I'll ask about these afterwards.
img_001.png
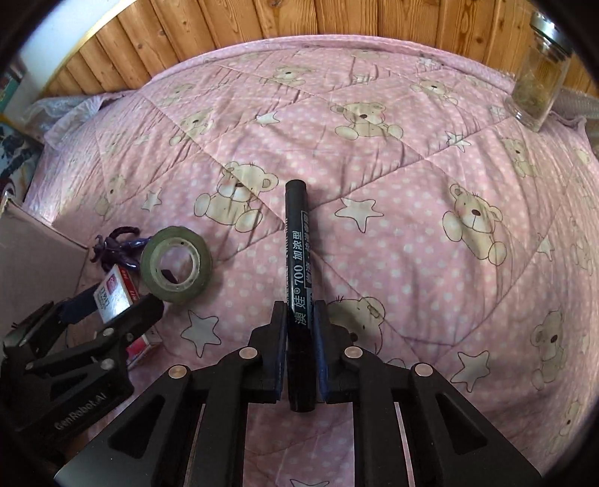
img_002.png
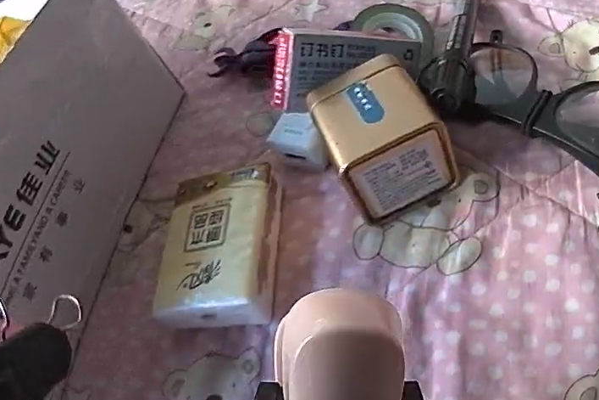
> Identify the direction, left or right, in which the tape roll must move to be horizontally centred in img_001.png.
right
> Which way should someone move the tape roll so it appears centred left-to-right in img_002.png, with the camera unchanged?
left
